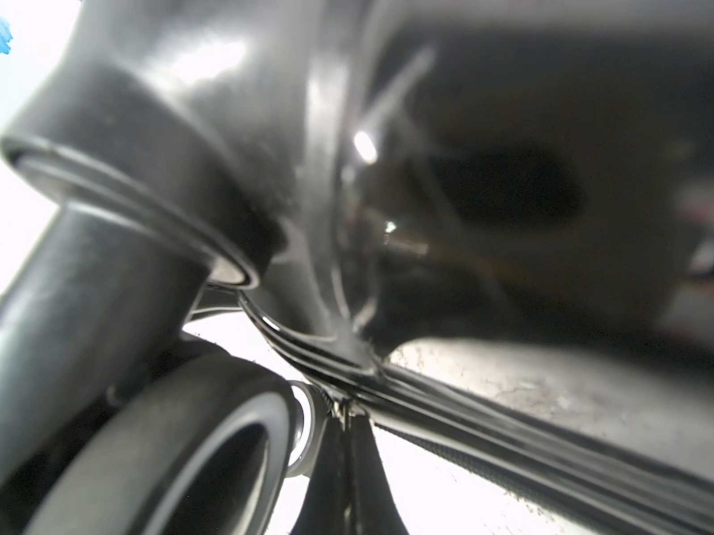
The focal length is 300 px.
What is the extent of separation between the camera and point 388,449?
22.0 cm

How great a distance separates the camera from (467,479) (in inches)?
8.04

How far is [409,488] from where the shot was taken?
8.16 inches

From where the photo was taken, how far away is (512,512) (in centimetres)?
19.3

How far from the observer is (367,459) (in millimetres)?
76

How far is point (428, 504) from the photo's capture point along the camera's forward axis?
0.202 metres

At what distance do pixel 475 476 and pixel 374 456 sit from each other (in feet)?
0.548

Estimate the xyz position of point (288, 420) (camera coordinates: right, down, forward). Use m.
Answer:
(-0.021, 0.044, 0.090)

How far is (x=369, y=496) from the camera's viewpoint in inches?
2.58

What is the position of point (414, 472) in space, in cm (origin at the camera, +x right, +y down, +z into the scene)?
(3.9, 13.2, 21.0)

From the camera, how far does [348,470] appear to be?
7.4 centimetres

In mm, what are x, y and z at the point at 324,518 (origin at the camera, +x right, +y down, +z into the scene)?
(-7, 47, 60)

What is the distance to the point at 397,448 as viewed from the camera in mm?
218
